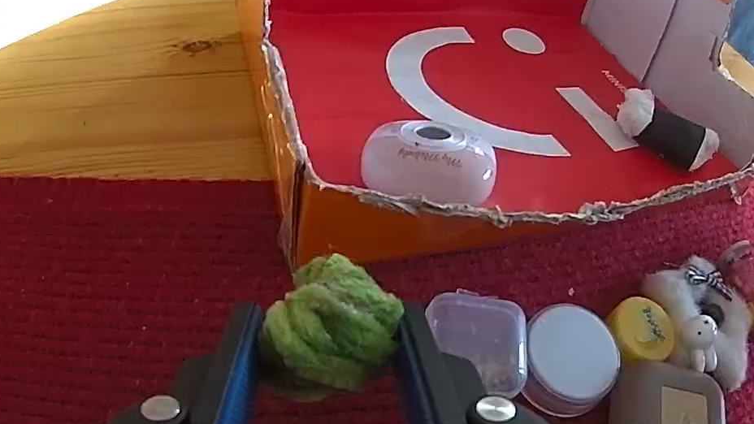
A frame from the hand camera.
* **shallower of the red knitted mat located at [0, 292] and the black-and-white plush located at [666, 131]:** red knitted mat
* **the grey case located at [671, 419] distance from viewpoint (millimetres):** 115
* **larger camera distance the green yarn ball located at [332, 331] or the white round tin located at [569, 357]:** white round tin
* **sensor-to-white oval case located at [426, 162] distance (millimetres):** 165
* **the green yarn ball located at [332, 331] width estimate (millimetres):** 27
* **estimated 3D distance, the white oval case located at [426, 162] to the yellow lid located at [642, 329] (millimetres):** 99
